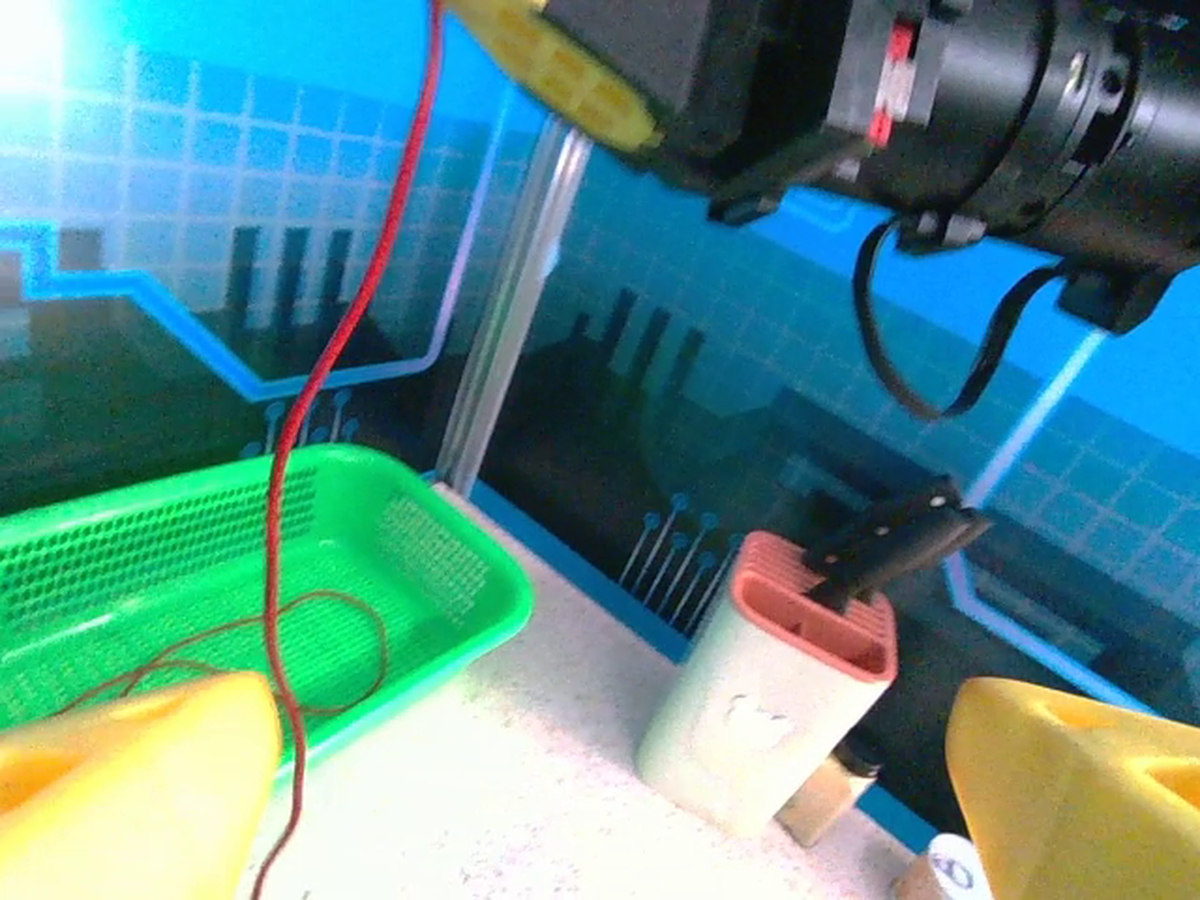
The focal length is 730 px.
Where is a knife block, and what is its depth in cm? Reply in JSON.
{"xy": [780, 675], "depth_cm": 51.9}
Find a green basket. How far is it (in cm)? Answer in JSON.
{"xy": [119, 572], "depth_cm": 54.3}
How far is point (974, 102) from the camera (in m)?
0.151
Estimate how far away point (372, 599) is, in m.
0.665
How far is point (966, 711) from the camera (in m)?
0.090
